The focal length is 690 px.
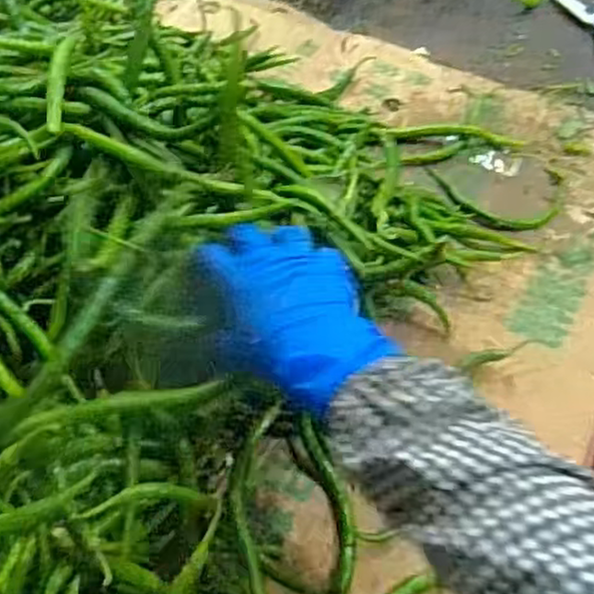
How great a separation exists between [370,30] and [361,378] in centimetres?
70.4

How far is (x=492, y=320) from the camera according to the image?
695 millimetres

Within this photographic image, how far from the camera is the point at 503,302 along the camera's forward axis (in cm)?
71.0

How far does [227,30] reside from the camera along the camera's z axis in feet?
2.99

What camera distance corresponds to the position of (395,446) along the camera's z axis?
0.38m

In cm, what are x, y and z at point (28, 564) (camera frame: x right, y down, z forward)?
(-17.6, 17.2, 44.4)

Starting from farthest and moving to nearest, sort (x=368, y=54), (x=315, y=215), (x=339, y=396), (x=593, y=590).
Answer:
1. (x=368, y=54)
2. (x=315, y=215)
3. (x=339, y=396)
4. (x=593, y=590)

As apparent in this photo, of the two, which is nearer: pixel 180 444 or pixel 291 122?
pixel 180 444

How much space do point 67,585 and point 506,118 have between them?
69.6 centimetres

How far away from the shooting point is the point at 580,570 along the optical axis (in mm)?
336

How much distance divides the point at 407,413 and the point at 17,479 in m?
0.25

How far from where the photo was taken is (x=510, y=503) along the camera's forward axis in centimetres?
36.0

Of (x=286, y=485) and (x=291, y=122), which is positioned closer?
(x=286, y=485)

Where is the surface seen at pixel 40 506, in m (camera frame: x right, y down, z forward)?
(-0.159, 0.128, 0.419)

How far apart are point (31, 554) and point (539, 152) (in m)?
0.67

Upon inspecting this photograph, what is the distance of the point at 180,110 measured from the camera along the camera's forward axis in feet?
2.10

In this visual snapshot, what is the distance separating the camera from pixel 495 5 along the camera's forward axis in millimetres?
1006

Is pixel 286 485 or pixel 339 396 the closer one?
pixel 339 396

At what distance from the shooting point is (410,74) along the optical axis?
89.1cm

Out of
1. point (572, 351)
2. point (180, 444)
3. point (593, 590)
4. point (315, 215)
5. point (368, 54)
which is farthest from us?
point (368, 54)

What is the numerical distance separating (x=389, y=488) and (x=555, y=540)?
78mm

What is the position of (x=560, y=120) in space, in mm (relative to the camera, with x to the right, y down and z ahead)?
(300, -213, 869)

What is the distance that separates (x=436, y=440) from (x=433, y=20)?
0.79 meters
